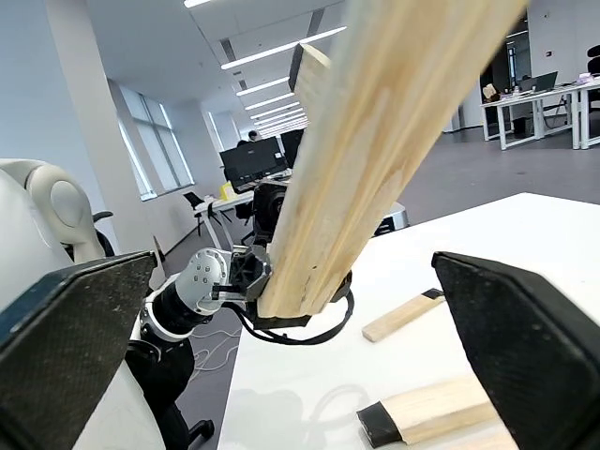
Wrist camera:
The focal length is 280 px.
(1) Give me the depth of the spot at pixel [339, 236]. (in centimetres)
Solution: 11.7 cm
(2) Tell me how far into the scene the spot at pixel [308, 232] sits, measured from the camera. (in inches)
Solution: 4.4 in
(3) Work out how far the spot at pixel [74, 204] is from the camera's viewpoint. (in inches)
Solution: 10.5 in
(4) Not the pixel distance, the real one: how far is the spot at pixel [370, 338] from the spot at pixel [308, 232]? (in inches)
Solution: 12.2 in
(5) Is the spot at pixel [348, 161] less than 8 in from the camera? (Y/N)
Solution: Y
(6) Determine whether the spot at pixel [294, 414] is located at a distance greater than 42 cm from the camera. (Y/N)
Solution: N
